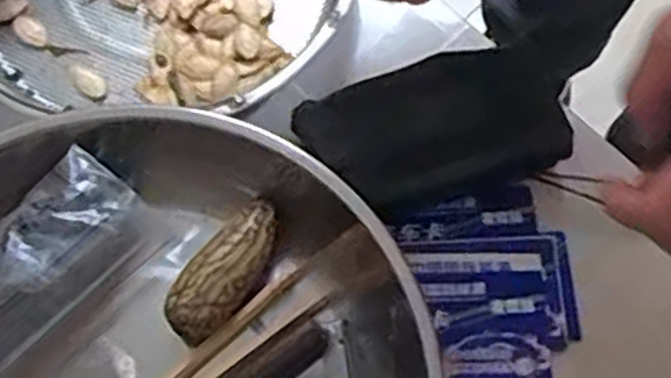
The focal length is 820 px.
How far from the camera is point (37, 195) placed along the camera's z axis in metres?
0.366

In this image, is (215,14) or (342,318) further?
(215,14)

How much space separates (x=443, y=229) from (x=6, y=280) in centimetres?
19.6

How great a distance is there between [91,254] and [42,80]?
114mm

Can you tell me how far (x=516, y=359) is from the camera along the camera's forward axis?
0.368m

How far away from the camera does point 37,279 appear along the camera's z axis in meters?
0.351

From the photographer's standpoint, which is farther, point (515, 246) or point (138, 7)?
point (138, 7)

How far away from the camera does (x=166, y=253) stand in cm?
37.8

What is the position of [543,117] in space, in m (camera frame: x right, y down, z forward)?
(0.097, -0.033, 0.378)

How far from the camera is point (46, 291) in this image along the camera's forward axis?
0.352 metres

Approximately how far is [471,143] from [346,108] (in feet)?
0.201

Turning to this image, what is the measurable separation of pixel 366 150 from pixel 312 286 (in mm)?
70

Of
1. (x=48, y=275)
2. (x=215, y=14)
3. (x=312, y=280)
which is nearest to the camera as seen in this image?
(x=48, y=275)

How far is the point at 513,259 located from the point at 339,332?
0.292ft

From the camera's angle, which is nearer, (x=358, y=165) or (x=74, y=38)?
(x=358, y=165)

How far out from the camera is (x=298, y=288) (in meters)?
0.388

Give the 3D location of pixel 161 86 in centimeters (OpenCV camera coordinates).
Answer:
(-8.8, -5.2, 41.6)

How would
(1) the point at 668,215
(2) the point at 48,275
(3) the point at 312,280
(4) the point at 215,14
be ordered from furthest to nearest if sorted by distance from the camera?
(4) the point at 215,14 > (3) the point at 312,280 > (2) the point at 48,275 > (1) the point at 668,215

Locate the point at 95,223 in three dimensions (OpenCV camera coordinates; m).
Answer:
(-0.105, 0.015, 0.362)

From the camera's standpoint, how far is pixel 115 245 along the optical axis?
1.197 ft

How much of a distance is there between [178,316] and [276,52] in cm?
15.1

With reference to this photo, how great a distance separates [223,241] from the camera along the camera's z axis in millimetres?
365

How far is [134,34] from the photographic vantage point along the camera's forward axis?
43.2cm
